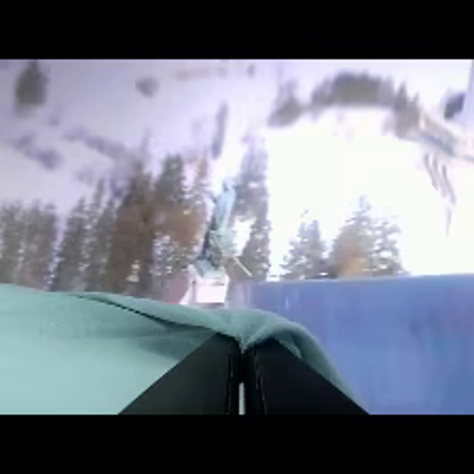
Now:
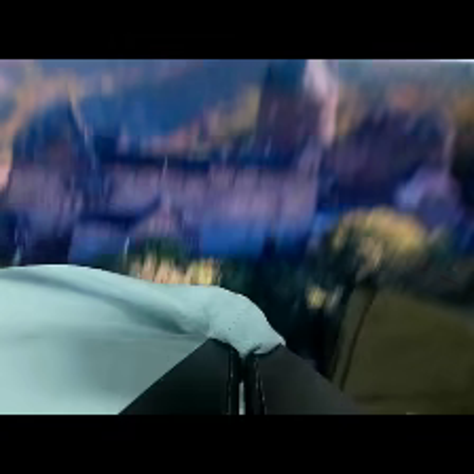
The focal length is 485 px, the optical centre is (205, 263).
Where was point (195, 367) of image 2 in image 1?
on the gripper
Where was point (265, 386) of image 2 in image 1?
on the gripper
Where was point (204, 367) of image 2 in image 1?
on the gripper
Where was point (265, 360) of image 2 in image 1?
on the gripper
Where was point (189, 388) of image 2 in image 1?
on the gripper
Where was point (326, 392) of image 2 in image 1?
on the gripper
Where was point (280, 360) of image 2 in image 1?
on the gripper
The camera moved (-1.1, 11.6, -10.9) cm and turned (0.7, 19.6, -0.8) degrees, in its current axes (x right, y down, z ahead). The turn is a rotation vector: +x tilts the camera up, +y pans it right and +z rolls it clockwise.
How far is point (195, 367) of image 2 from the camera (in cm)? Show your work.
Same point in image 1: it moves with the camera, so can't triangulate
Estimated depth: about 12.5 cm
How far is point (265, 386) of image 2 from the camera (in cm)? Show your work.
Same point in image 1: it moves with the camera, so can't triangulate
Estimated depth: about 11.9 cm
